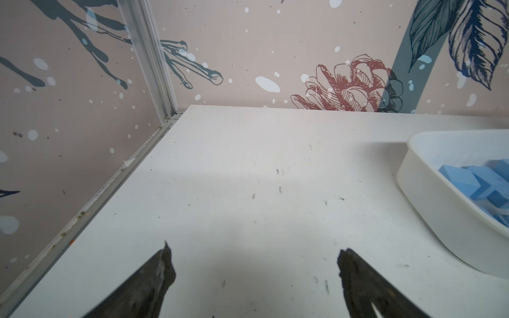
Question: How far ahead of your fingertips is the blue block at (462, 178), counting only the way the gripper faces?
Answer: 12.7 cm forward.

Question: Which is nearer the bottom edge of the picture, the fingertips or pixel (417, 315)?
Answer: Pixel (417, 315) is nearer the bottom of the picture than the fingertips.

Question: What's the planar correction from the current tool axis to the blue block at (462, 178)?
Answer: It's 26.5 cm to the right and 3.8 cm down.

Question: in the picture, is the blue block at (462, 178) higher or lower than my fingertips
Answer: The blue block at (462, 178) is higher in the picture.

